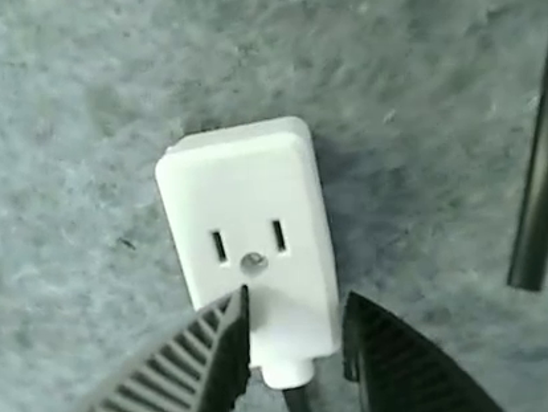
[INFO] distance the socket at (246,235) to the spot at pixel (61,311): 1.8 in
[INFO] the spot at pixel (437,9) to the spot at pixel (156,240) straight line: 2.7 in
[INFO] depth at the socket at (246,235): 4.3 in
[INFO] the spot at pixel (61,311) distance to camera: 5.0 in
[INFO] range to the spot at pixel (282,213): 4.2 in
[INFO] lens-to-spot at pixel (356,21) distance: 4.2 in
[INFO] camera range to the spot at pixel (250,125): 4.4 in
